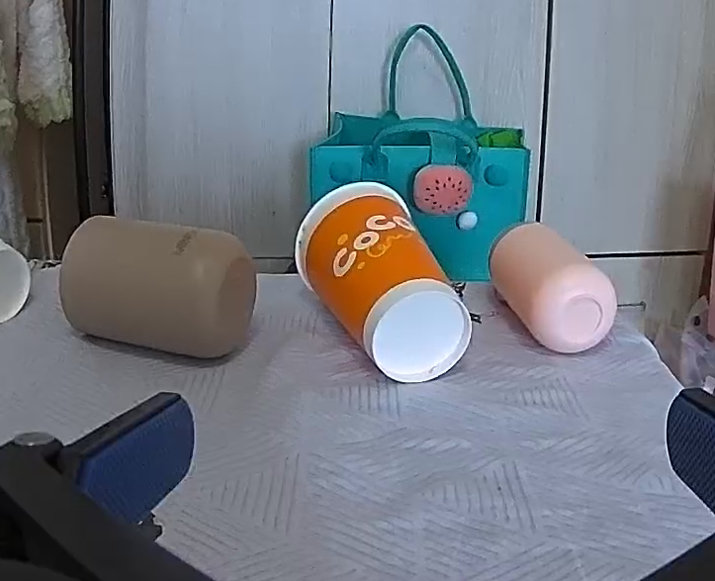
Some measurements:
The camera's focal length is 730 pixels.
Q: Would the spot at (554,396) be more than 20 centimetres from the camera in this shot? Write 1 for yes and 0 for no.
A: 1
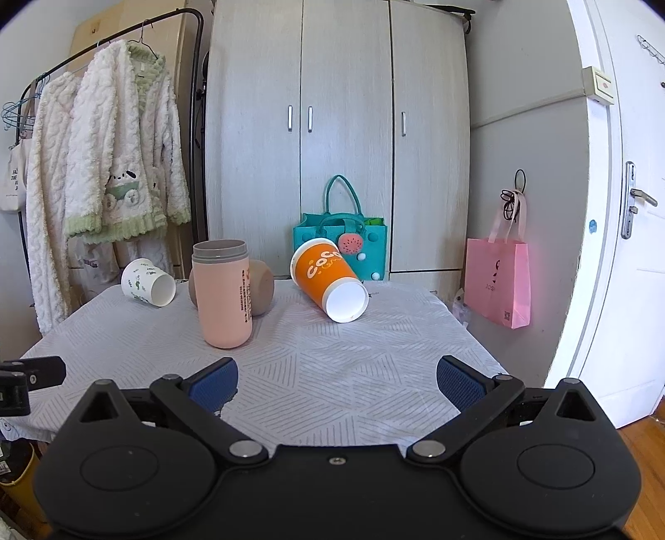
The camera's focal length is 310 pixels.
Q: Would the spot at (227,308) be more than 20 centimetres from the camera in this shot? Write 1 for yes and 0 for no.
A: 1
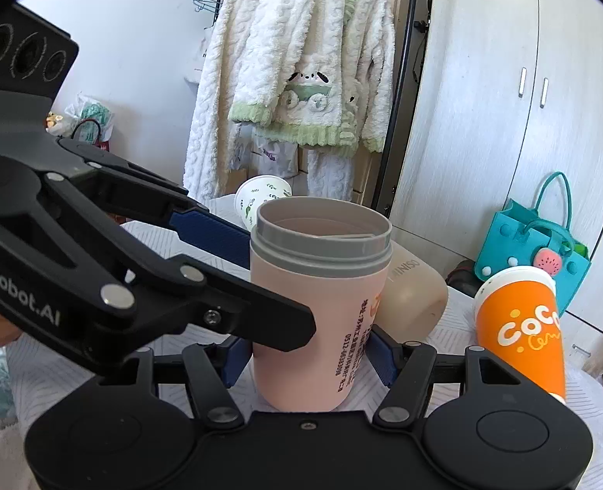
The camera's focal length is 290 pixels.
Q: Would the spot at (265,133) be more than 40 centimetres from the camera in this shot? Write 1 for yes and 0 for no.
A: 1
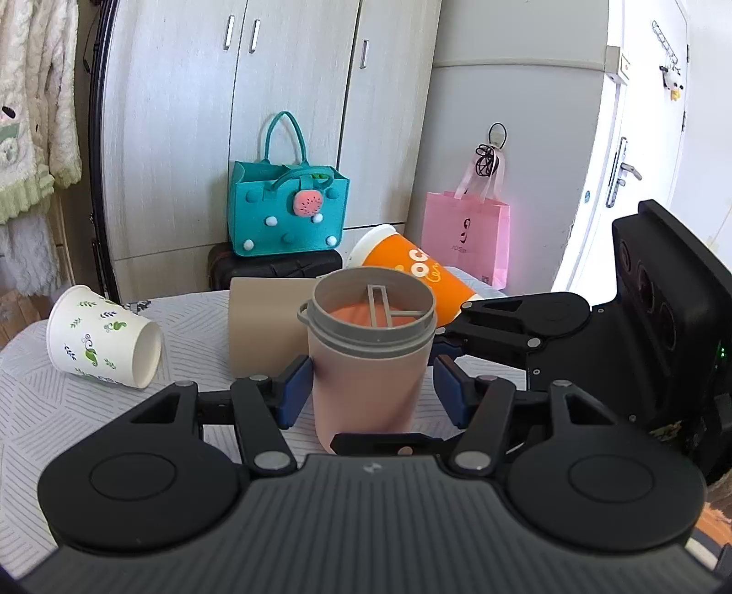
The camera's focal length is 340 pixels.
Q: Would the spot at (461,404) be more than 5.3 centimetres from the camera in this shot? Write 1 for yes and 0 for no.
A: 1
